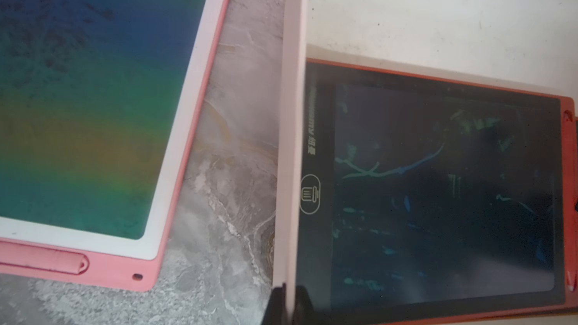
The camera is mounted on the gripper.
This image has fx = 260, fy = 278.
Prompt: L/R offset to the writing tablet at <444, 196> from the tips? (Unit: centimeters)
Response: right 9.9 cm

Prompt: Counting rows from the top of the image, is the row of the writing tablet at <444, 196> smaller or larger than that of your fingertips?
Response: smaller

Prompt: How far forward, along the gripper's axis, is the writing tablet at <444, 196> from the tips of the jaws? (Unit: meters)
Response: 0.075 m

